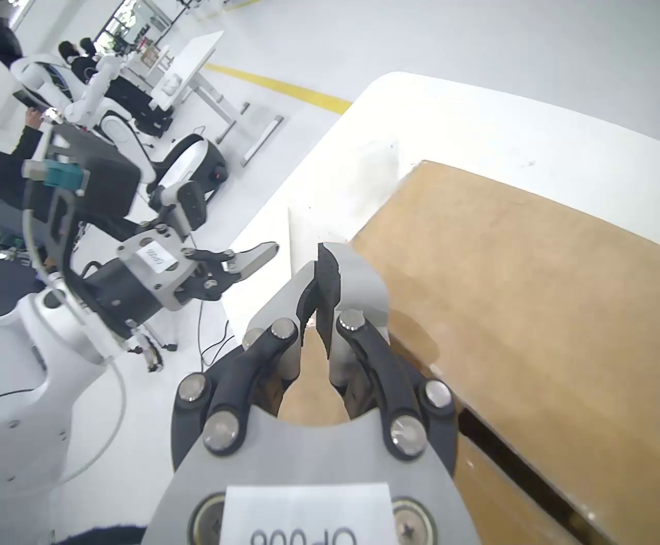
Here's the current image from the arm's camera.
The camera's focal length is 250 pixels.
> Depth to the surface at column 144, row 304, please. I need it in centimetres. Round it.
20
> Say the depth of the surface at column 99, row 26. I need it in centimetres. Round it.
436
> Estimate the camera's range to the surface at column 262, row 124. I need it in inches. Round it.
77
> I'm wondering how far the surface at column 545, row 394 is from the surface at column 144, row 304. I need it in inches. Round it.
10
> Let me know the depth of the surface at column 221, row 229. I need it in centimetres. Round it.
174
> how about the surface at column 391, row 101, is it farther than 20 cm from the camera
Yes.
